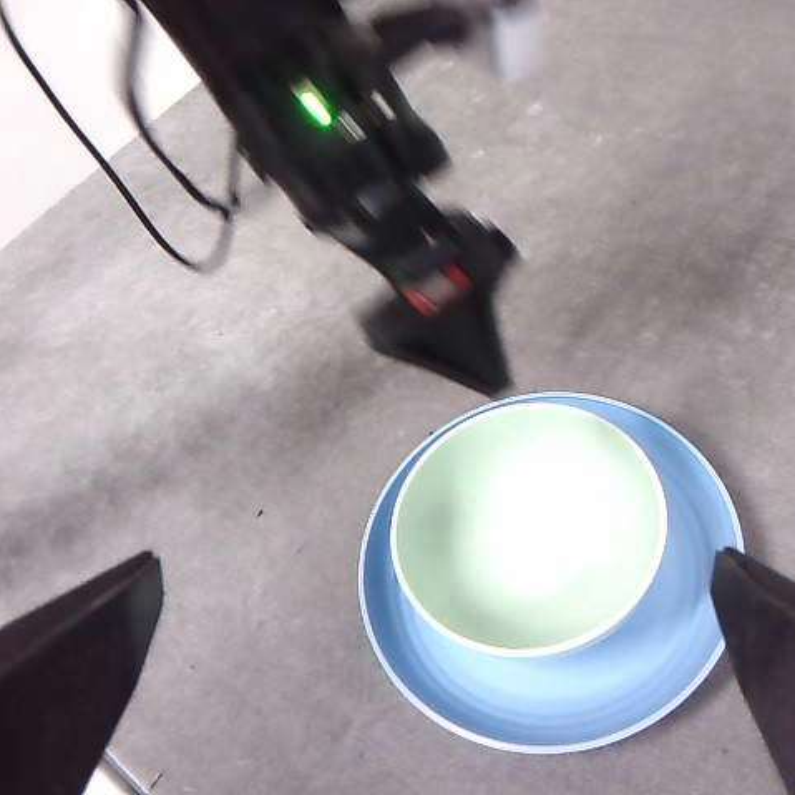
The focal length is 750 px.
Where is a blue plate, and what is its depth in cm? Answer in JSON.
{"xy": [591, 696], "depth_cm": 36.3}
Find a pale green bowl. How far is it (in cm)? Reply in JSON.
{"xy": [528, 536], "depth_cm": 41.8}
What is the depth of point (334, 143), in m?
0.275
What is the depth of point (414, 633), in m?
0.399
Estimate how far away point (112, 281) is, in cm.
68.3
